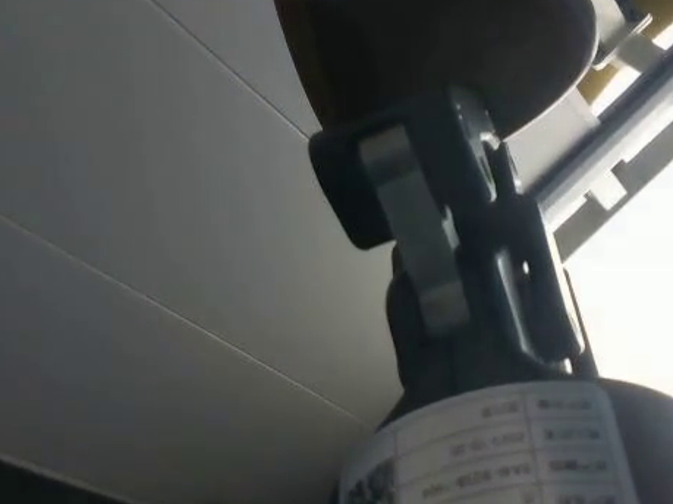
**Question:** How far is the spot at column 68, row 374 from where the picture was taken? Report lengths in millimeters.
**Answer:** 1513 millimeters

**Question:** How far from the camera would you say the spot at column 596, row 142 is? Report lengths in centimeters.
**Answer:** 160.2 centimeters

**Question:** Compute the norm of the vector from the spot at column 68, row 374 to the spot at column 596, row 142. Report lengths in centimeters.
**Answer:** 100.6 centimeters

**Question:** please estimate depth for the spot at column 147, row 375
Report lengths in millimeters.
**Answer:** 1575 millimeters

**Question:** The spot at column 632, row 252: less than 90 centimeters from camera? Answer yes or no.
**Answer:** no

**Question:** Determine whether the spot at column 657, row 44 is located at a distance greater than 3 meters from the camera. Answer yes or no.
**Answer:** no

